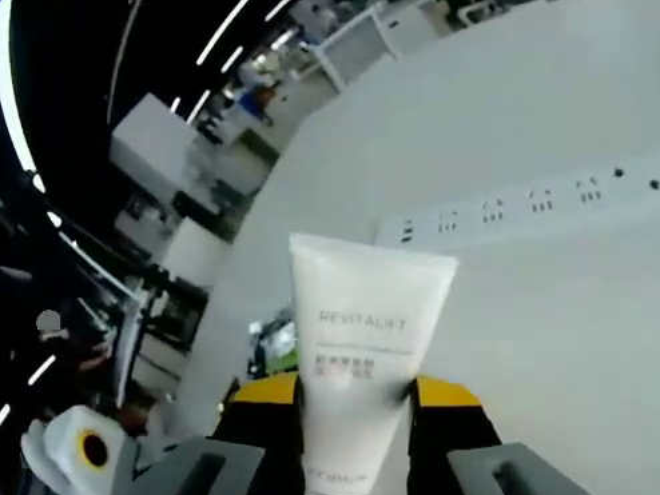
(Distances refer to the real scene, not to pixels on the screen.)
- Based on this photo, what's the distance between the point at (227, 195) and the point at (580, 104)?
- It comes to 391.1 centimetres.
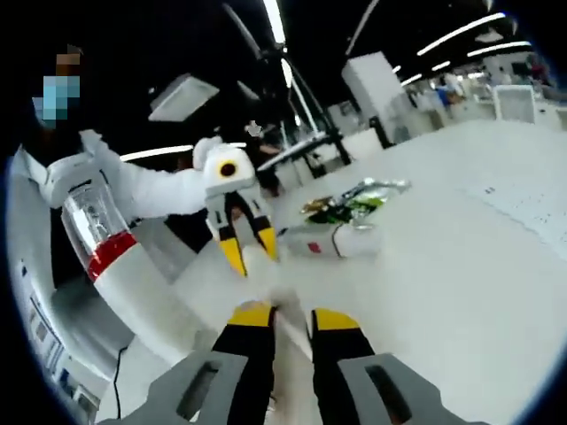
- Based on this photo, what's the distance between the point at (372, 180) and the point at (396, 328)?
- It comes to 30.4 centimetres.
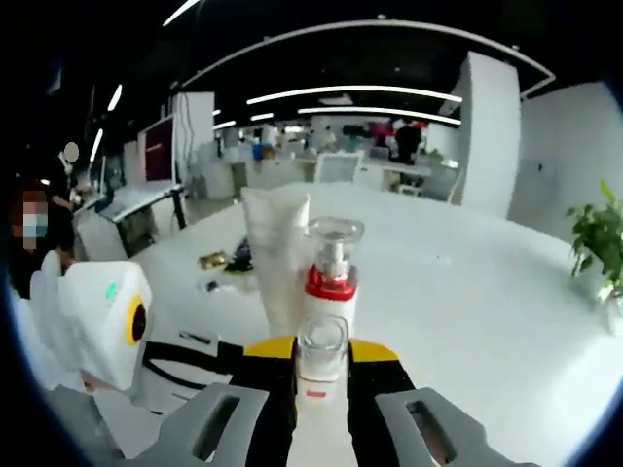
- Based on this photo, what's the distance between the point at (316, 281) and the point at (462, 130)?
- It comes to 316.1 centimetres.
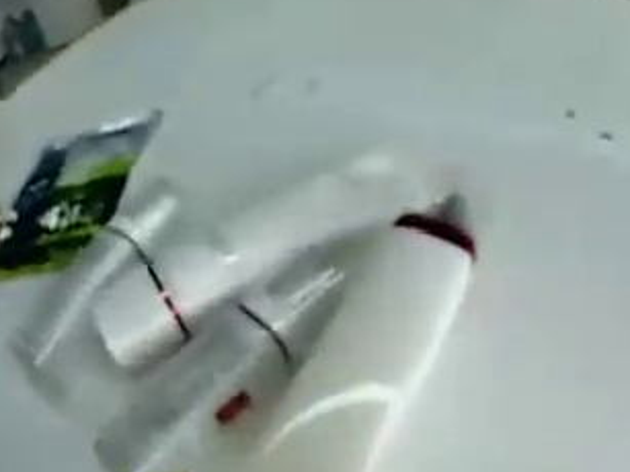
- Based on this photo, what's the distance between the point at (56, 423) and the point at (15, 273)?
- It comes to 12.3 centimetres.
